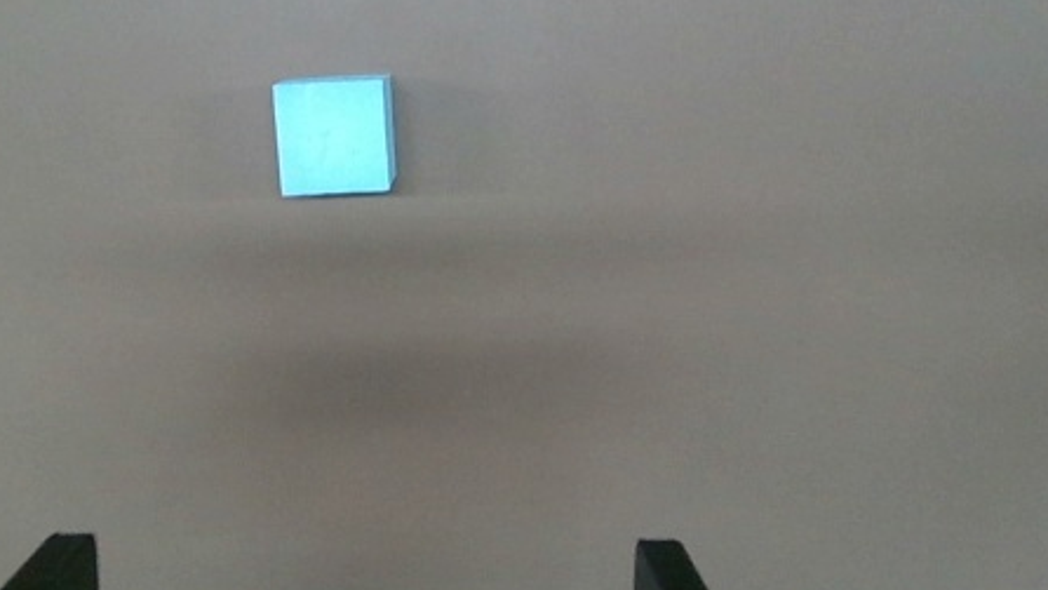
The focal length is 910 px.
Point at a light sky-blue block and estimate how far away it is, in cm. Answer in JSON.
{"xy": [334, 121], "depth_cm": 49.4}
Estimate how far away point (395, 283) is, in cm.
56.7
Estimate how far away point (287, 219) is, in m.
0.559
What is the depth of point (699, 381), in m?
0.579
